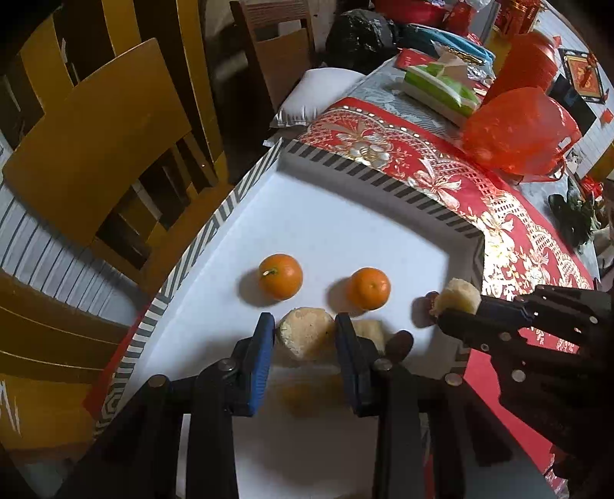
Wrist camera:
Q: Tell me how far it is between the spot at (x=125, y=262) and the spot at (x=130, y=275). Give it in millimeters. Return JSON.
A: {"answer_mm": 35}
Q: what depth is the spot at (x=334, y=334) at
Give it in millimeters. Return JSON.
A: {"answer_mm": 112}
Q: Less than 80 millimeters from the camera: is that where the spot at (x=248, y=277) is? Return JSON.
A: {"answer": false}
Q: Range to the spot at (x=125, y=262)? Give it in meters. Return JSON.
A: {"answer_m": 0.441}
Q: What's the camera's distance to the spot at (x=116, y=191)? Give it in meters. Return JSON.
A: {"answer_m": 0.349}
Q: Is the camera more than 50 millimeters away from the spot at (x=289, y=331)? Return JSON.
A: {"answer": true}
